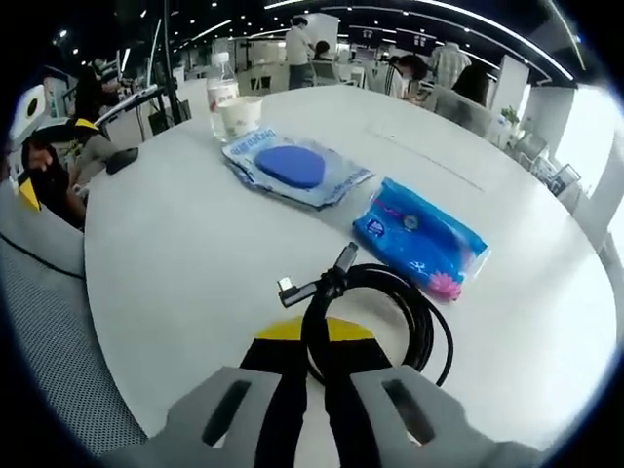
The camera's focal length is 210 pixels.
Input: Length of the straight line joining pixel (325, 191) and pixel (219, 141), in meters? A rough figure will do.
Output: 0.26 m or so.
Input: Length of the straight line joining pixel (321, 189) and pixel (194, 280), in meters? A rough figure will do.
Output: 0.17 m or so.
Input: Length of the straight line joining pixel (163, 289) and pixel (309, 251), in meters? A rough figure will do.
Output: 0.15 m or so.
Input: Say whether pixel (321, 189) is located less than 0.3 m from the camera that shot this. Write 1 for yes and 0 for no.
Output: 1
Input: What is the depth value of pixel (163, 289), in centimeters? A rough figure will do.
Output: Estimated at 15 cm.
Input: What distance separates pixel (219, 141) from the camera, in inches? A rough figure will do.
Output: Looks like 14 in.
